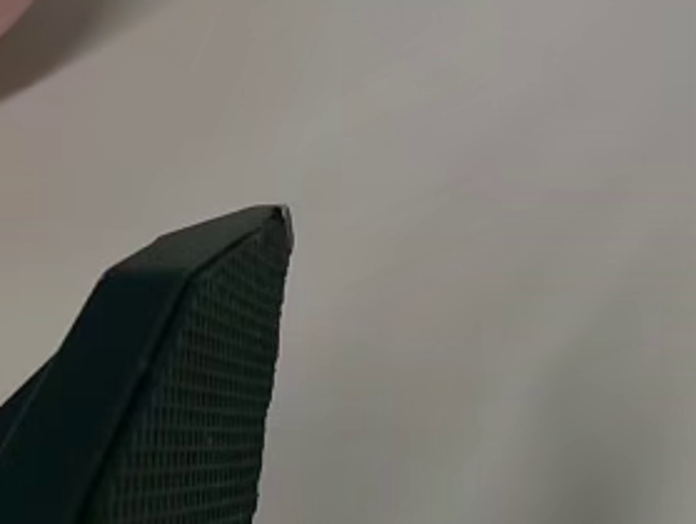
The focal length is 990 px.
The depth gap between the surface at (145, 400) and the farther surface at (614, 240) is 6.5 inches.
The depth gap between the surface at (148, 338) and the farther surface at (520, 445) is 5.0 inches.
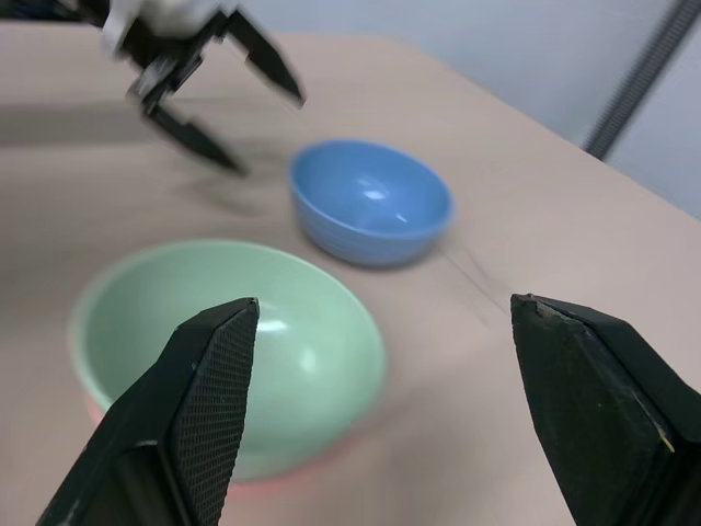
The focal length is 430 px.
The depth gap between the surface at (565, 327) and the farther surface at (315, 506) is 4.8 inches.
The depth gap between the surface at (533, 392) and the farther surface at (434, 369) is 7.3 inches.
